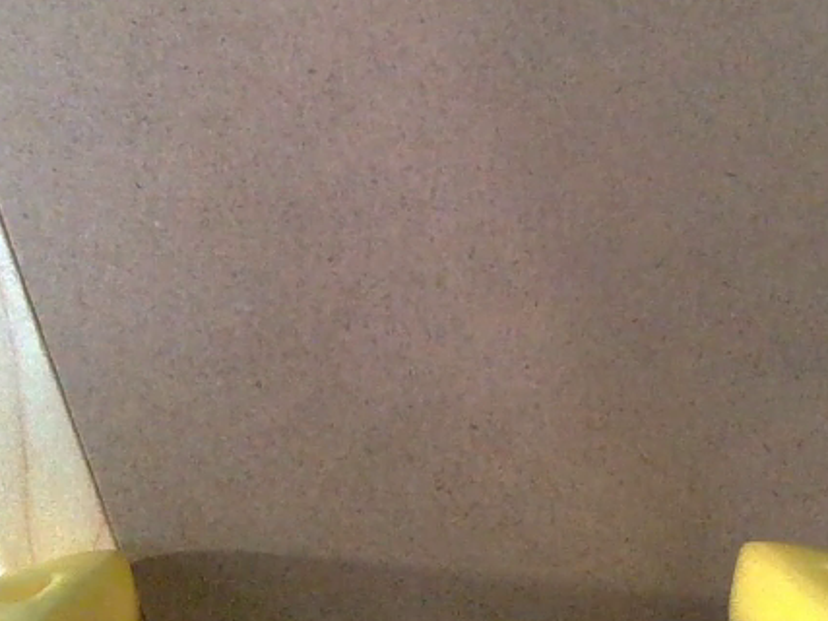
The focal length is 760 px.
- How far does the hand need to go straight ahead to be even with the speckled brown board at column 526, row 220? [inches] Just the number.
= 1.1
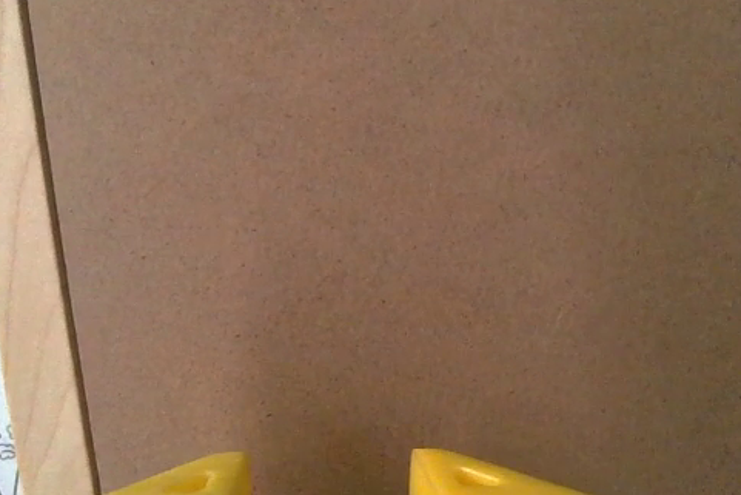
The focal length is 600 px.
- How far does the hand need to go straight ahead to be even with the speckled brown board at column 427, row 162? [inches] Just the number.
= 1.7
